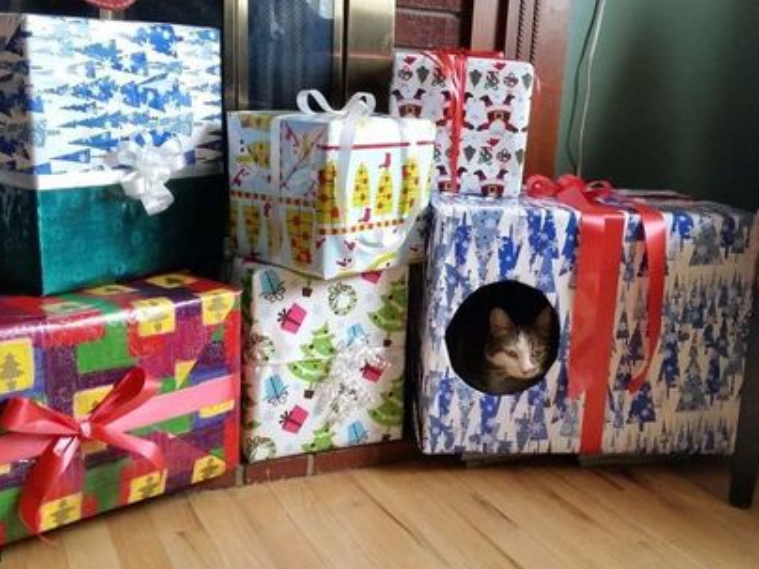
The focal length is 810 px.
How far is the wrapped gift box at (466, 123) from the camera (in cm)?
117.6
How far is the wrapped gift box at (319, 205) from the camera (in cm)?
104.3
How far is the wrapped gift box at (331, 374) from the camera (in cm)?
112.5
